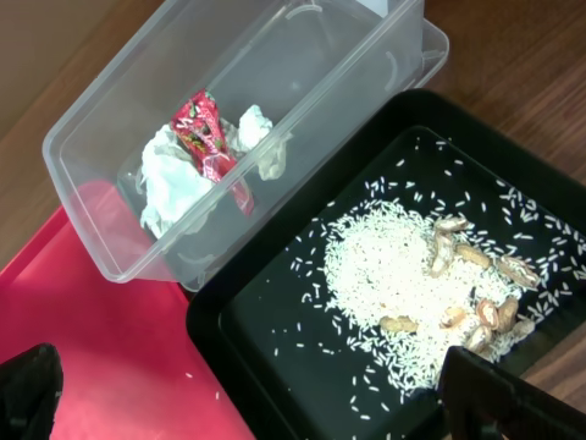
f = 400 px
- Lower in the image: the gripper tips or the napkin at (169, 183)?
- The gripper tips.
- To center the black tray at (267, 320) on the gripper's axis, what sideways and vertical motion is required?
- Right: 1.3 cm, down: 14.7 cm.
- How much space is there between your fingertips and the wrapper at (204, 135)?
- Around 30.6 cm.
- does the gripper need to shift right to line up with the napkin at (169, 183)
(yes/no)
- No.
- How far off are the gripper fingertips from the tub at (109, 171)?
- Around 37.6 cm.
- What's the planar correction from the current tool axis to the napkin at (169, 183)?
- Left: 7.5 cm, down: 4.8 cm.
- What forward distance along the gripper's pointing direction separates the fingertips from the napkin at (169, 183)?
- Around 26.5 cm.
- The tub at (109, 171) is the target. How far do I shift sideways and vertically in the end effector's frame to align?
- Left: 15.5 cm, down: 6.0 cm.
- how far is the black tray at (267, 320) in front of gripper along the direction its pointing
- Around 19.8 cm.
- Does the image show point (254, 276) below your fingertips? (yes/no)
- No.
